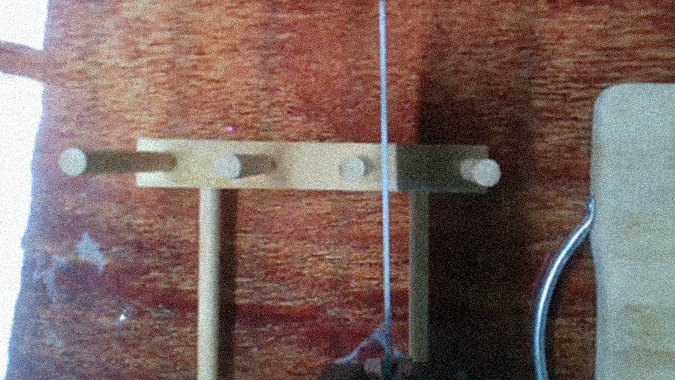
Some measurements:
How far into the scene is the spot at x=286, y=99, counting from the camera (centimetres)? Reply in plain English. Depth: 34.4 cm.
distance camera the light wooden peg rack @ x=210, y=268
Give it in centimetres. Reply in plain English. Somewhere near 34.1 cm.
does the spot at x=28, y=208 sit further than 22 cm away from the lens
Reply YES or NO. YES.
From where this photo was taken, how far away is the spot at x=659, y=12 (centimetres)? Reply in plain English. The depth is 33.1 cm.
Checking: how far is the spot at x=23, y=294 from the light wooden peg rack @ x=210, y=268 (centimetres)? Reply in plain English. Just about 8.8 cm.
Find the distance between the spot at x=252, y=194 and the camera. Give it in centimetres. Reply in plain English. Estimated at 34.5 cm.
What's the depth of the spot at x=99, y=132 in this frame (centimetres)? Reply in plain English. Roughly 35.1 cm.
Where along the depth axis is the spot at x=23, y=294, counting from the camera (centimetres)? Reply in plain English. Its depth is about 35.4 cm.
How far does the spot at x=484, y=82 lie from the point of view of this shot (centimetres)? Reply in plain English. 33.7 cm or so.
